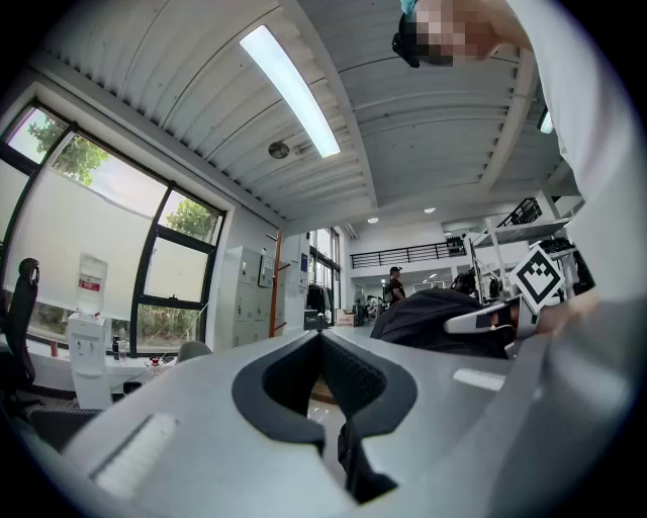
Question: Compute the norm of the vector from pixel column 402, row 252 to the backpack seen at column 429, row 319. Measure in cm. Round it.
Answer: around 511 cm

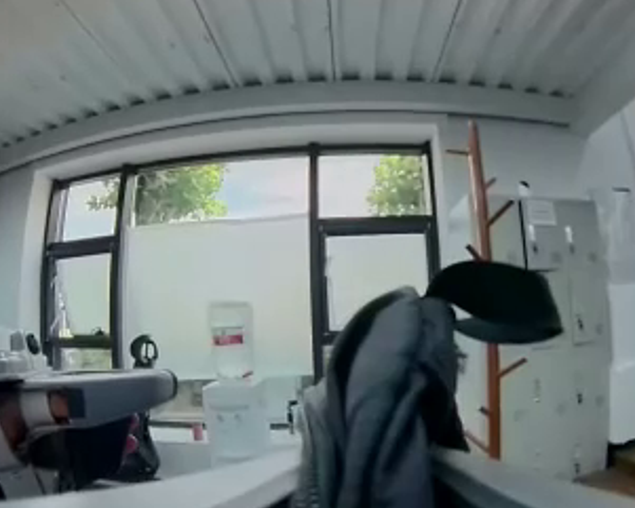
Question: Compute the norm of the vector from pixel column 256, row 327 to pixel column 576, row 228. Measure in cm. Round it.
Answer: around 230 cm

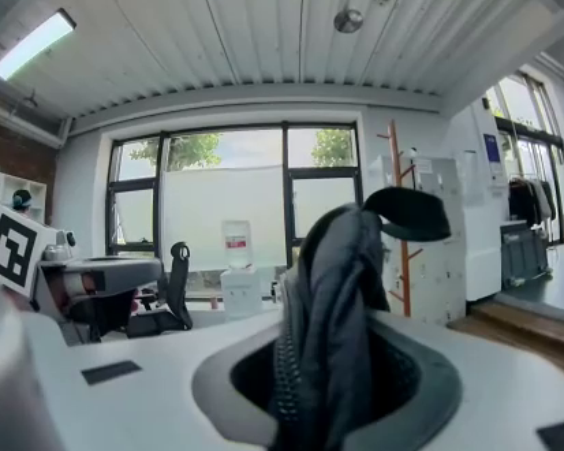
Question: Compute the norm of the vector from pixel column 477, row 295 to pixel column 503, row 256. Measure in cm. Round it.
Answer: around 61 cm

